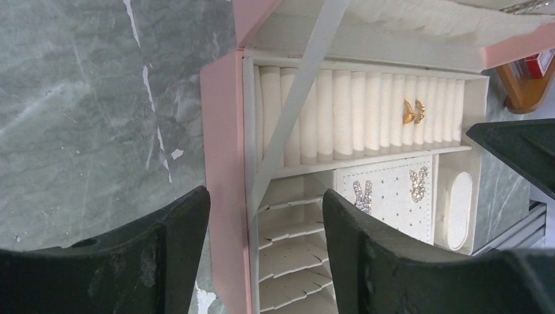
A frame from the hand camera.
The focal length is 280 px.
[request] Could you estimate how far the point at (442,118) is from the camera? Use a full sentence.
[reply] The point at (442,118) has a depth from the camera of 0.238 meters.
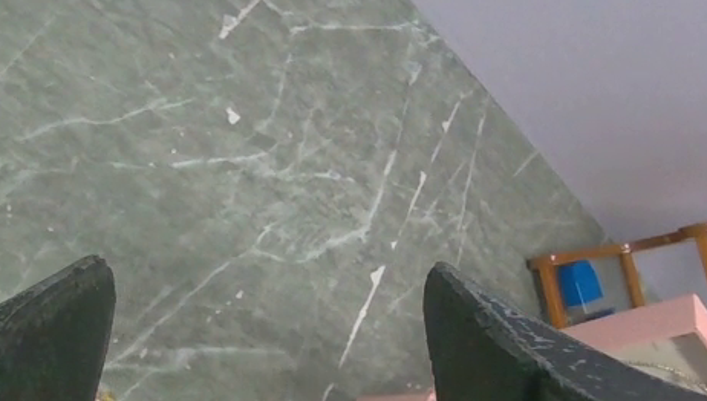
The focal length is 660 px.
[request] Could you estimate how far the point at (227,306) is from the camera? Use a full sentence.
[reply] The point at (227,306) has a depth from the camera of 0.454 meters.
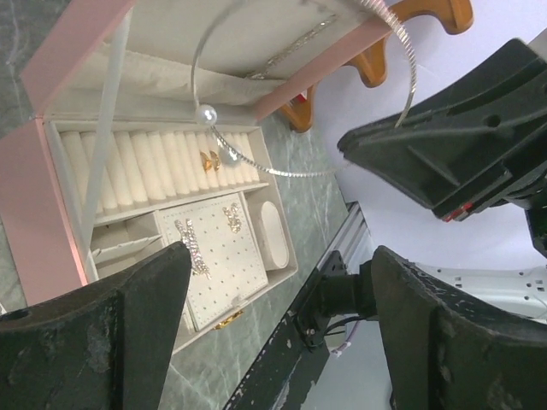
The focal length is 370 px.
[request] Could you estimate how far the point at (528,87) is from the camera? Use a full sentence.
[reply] The point at (528,87) has a depth from the camera of 0.190 meters.
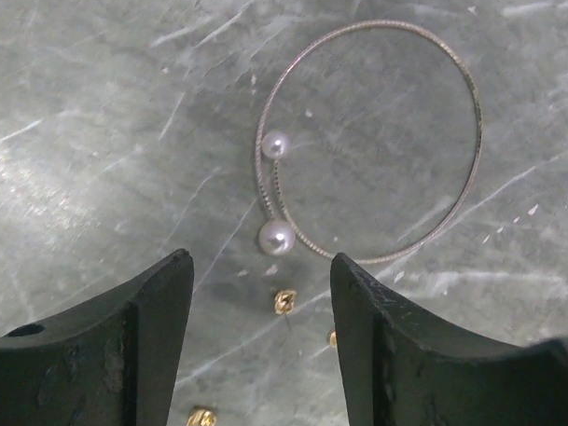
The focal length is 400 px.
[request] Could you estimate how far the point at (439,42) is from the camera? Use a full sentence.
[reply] The point at (439,42) has a depth from the camera of 0.173 meters.
